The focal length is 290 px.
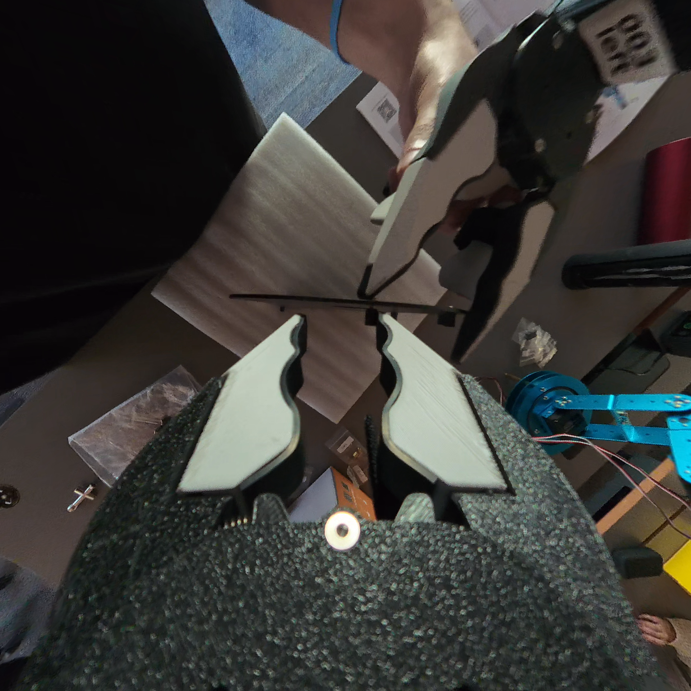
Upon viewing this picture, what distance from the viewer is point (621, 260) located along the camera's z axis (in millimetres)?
380

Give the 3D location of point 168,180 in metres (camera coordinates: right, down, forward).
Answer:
(-0.160, -0.149, 0.263)

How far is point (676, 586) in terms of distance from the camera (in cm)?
104.3

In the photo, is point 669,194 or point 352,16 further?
point 669,194

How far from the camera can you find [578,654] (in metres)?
0.039

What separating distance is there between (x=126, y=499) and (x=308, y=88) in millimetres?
1717

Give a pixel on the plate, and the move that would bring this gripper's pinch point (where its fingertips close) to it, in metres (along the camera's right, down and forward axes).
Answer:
[299, 300], offset (-0.024, -0.009, 0.000)

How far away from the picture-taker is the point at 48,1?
12.6 cm

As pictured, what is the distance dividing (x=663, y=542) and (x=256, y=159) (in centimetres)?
164.4

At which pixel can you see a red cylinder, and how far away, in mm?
[669, 194], 419 mm

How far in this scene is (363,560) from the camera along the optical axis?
1.88 inches

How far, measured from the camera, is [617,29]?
0.127m

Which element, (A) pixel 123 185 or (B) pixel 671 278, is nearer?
(A) pixel 123 185

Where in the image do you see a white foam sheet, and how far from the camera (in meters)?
(291, 231), 0.383 meters

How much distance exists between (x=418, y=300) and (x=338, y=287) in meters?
0.122

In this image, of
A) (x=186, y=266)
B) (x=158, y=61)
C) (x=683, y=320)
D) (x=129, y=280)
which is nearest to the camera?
(x=158, y=61)

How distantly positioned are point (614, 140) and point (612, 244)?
0.497ft

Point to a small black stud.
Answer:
(370,317)

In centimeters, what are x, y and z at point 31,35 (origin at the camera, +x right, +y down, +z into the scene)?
(-13.9, -13.7, 12.9)

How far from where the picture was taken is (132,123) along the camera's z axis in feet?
0.651

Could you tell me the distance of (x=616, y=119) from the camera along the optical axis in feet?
1.376
